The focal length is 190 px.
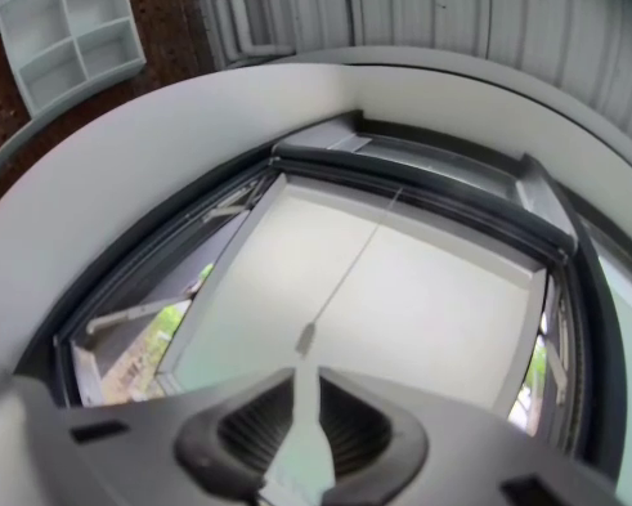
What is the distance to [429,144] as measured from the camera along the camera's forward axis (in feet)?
2.872

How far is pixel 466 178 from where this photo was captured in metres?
0.767

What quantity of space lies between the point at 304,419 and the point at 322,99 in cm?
114.1

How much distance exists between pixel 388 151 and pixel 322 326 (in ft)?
3.177

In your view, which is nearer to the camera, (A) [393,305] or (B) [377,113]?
(A) [393,305]

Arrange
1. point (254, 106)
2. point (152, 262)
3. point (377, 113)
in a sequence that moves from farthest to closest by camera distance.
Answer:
point (377, 113)
point (254, 106)
point (152, 262)

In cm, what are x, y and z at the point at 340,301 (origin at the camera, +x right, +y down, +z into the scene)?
(5.8, 11.4, 44.2)

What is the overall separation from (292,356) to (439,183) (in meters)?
0.506

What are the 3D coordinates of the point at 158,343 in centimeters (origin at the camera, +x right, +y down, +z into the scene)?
(-156.0, 86.2, 145.6)

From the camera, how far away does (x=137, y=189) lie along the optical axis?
345 millimetres

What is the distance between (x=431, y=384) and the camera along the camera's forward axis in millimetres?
312

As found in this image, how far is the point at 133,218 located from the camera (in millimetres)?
356

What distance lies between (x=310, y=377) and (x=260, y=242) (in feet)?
1.317

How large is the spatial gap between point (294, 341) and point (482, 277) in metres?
0.474

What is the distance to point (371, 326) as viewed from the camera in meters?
0.400

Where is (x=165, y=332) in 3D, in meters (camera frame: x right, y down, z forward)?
(-1.541, 0.785, 1.555)

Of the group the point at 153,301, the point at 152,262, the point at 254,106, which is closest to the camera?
the point at 152,262

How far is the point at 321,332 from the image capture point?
41.8cm

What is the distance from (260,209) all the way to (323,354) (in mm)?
461

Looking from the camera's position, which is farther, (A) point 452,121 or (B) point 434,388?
(A) point 452,121

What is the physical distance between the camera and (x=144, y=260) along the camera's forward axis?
1.128 feet

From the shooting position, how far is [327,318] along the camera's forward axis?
43.0 centimetres
